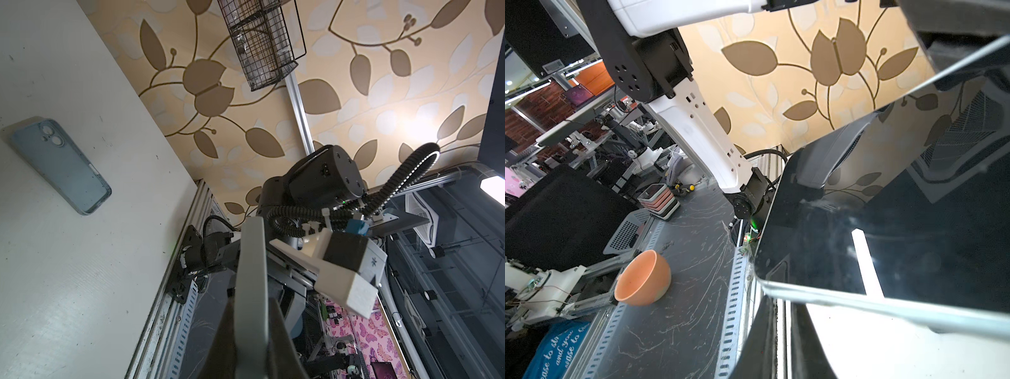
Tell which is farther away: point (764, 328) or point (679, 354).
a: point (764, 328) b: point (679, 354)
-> b
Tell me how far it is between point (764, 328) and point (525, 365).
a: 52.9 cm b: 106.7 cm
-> b
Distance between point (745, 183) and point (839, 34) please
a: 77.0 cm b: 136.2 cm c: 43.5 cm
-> c
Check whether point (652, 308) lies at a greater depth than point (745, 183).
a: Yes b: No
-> a
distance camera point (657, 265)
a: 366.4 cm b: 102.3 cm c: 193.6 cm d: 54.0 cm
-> d
